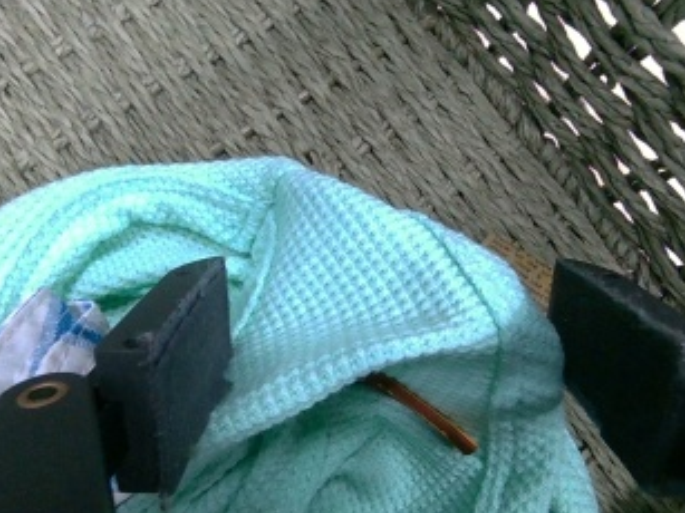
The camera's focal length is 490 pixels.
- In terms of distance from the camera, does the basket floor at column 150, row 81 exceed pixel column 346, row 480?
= Yes
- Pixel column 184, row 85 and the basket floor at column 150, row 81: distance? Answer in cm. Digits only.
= 1
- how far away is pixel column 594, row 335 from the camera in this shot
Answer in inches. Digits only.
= 3
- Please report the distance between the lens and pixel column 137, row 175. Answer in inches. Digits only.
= 4
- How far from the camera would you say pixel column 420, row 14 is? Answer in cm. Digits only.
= 15
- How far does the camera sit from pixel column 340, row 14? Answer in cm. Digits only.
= 14
